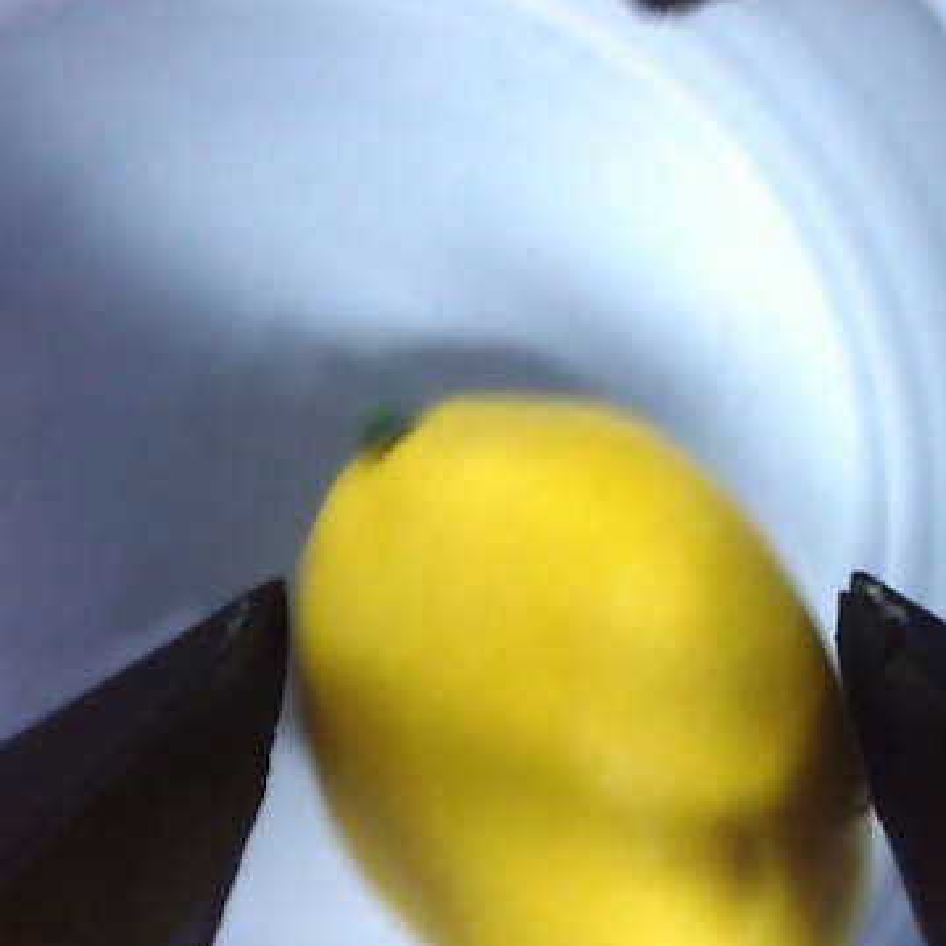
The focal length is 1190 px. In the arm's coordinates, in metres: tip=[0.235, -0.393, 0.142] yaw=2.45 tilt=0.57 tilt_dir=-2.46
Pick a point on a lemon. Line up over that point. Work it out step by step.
Lemon: at (575, 718)
Spot straight below the gripper: (567, 617)
Gap right in the image ≈ -0.002 m
Gap up in the image ≈ -0.009 m
Image right, in the arm's axes = (cos(yaw), sin(yaw)) = (cos(2.45), sin(2.45)) = (-0.770, 0.638)
Image up, in the arm's axes = (-sin(yaw), cos(yaw)) = (-0.638, -0.770)
Move = gap right · image right + gap up · image up = -0.002 · (-0.770, 0.638) + (-0.009) · (-0.638, -0.770) = (0.007, 0.006) m
Target = tip + move = (0.235, -0.393) + (0.007, 0.006) = (0.242, -0.387) m
Length of the move = √(0.007² + 0.006²) = 0.009 m
Lined up to begin with (within 0.02 m)? 0.009 < 0.02, so yes
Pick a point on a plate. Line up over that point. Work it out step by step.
Plate: at (101, 138)
Spot straight below the gripper: (567, 617)
Gap right in the image ≈ -0.062 m
Gap up in the image ≈ 0.067 m
Image right, in the arm's axes = (cos(yaw), sin(yaw)) = (cos(2.45), sin(2.45)) = (-0.770, 0.638)
Image up, in the arm's axes = (-sin(yaw), cos(yaw)) = (-0.638, -0.770)
Move = gap right · image right + gap up · image up = -0.062 · (-0.770, 0.638) + 0.067 · (-0.638, -0.770) = (0.005, -0.091) m
Target = tip + move = (0.235, -0.393) + (0.005, -0.091) = (0.240, -0.484) m
Length of the move = √(0.005² + (-0.091)²) = 0.091 m
Lined up to begin with (within 0.02 m)? 0.091 ≥ 0.02, so no
